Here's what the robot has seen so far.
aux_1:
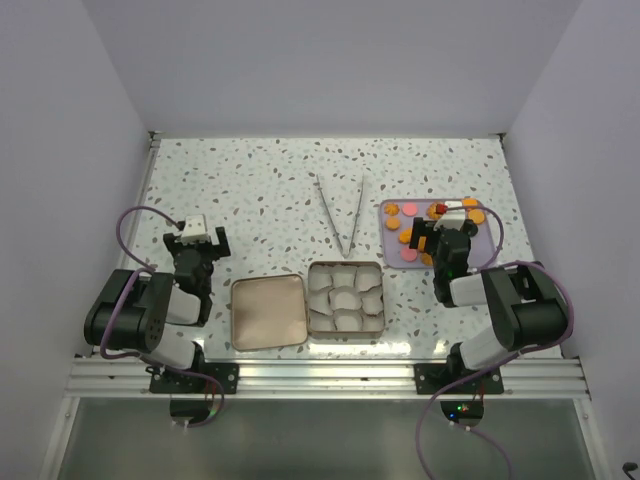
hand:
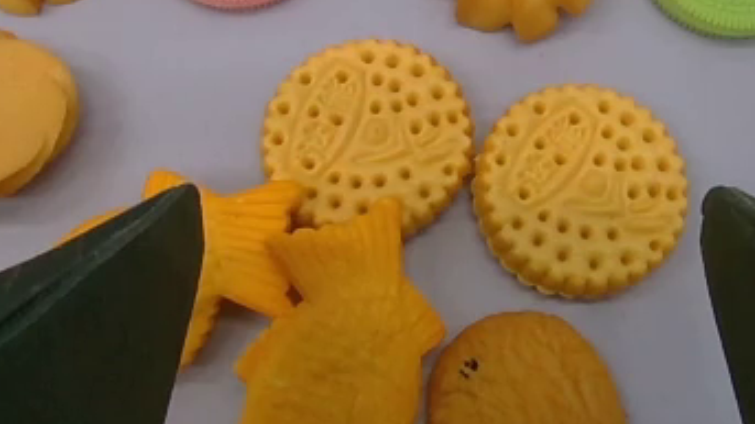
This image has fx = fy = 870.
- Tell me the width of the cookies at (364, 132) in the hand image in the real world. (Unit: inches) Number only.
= 1.8
